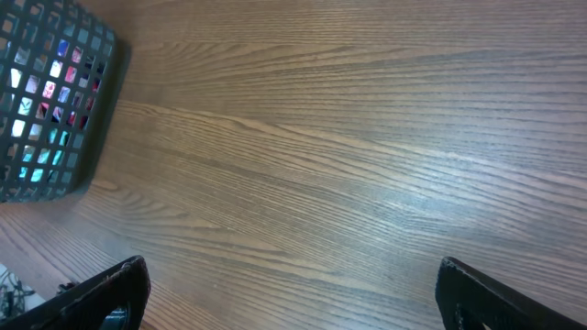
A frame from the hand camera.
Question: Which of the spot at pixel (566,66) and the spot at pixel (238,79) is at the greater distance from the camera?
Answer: the spot at pixel (238,79)

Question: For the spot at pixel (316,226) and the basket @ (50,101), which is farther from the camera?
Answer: the basket @ (50,101)

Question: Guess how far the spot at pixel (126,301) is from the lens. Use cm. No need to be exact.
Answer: 8 cm

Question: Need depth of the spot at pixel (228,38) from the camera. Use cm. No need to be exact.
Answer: 49 cm

